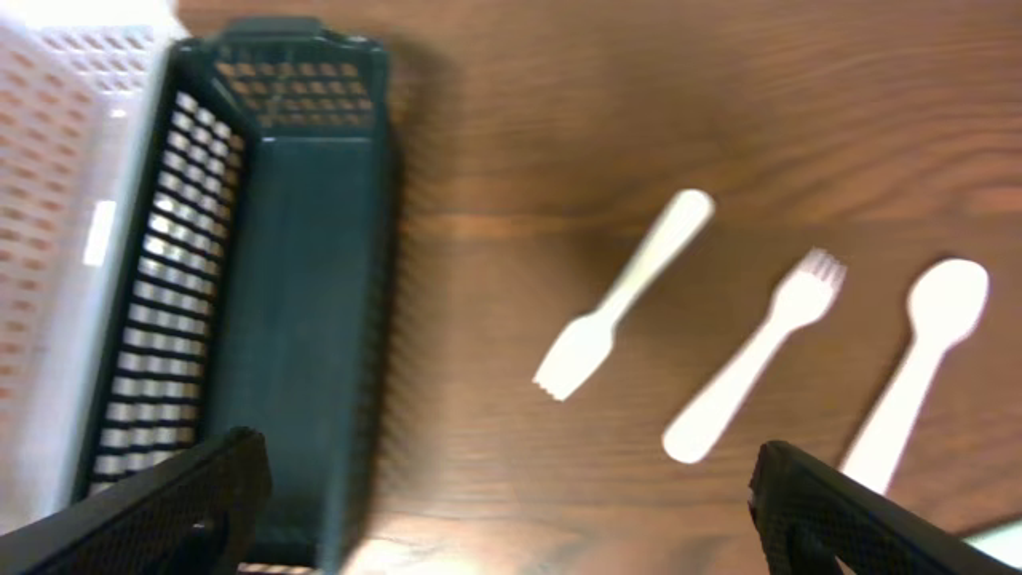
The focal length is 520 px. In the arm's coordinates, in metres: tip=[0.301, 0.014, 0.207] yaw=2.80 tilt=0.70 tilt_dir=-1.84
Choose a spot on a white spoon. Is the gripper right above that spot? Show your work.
White spoon: at (949, 293)
Going straight down, the gripper lands at: (530, 444)
Error right in the picture: about 0.256 m
Error up in the picture: about 0.089 m
Picture right, in the arm's axes = (cos(yaw), sin(yaw)) = (cos(2.80), sin(2.80)) = (-0.942, 0.335)
Picture up, in the arm's axes = (-sin(yaw), cos(yaw)) = (-0.335, -0.942)
Move = error right * picture right + error up * picture up = 0.256 * (-0.942, 0.335) + 0.089 * (-0.335, -0.942) = (-0.271, 0.002) m
New position = tip + move = (0.301, 0.014) + (-0.271, 0.002) = (0.030, 0.016) m
Distance to move = sqrt((-0.271)^2 + 0.002^2) = 0.271 m
Lined up (within 0.02 m)? 0.271 >= 0.02, so no
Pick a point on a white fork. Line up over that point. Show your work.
White fork: at (810, 285)
Going straight down, the gripper lands at: (530, 444)
Error right in the picture: about 0.174 m
Error up in the picture: about 0.095 m
Picture right, in the arm's axes = (cos(yaw), sin(yaw)) = (cos(2.80), sin(2.80)) = (-0.942, 0.335)
Picture up, in the arm's axes = (-sin(yaw), cos(yaw)) = (-0.335, -0.942)
Move = error right * picture right + error up * picture up = 0.174 * (-0.942, 0.335) + 0.095 * (-0.335, -0.942) = (-0.196, -0.031) m
New position = tip + move = (0.301, 0.014) + (-0.196, -0.031) = (0.105, -0.017) m
Distance to move = sqrt((-0.196)^2 + (-0.031)^2) = 0.198 m
Lined up before the move (within 0.02 m)? 0.198 >= 0.02, so no
